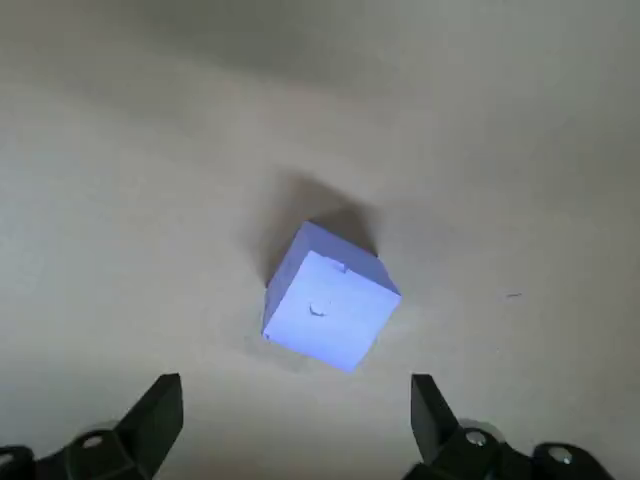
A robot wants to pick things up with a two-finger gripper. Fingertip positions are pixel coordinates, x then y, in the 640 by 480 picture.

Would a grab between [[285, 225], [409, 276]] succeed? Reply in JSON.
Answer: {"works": true}

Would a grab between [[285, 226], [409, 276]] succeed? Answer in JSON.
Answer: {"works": true}

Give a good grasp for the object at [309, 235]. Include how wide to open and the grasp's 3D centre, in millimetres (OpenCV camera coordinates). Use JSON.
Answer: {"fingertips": [[288, 223], [404, 284]], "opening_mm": 84, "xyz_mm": [17, 8, 240]}

